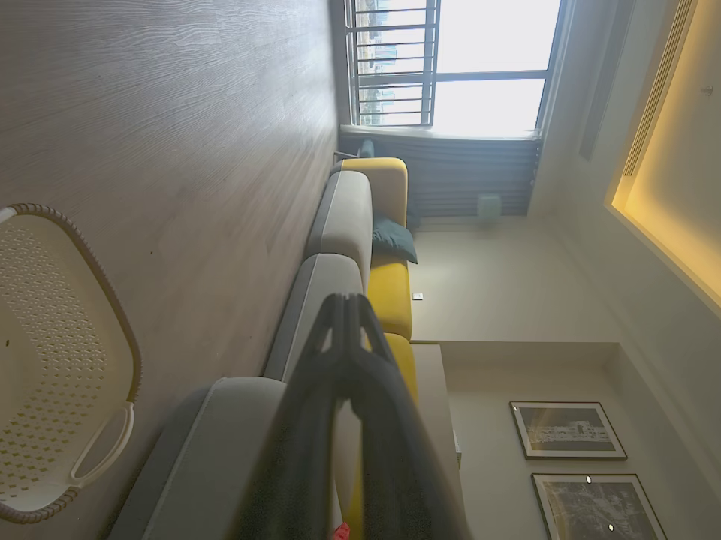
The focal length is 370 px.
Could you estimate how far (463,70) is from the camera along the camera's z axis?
341.3 cm

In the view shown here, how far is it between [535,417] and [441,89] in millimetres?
2965

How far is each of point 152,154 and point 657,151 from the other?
357.9cm

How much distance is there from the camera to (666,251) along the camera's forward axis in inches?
98.90

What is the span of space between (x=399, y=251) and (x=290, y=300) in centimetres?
135.3

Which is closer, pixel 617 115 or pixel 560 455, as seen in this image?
pixel 560 455

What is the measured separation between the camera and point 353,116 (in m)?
3.559

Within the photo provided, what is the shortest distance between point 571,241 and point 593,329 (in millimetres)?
1222

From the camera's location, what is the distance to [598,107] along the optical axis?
10.731ft

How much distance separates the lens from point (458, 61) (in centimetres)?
337.5

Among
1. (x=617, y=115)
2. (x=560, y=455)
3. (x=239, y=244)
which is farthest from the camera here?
(x=617, y=115)

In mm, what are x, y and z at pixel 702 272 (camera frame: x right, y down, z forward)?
(2290, 18, 2407)

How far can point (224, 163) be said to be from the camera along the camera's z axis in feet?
3.560

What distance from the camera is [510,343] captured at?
8.434 ft

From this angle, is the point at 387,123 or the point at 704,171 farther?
the point at 387,123

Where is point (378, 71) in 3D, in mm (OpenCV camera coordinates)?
(164, -1908, 3442)

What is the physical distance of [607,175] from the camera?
3161 millimetres

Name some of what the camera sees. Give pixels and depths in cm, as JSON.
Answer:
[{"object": "basket", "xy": [6, 361], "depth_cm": 45.1}]
